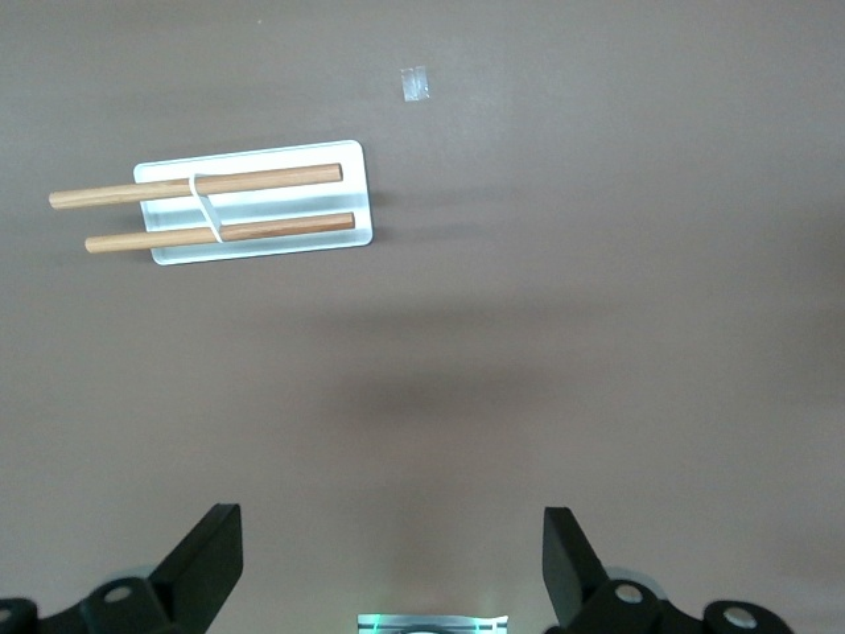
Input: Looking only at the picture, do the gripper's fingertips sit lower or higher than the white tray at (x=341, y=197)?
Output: Lower
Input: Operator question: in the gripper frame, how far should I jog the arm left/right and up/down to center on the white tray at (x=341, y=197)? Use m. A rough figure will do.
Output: Left by 0.08 metres, then up by 0.16 metres
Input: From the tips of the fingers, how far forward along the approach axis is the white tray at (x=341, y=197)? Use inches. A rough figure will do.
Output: 15 inches
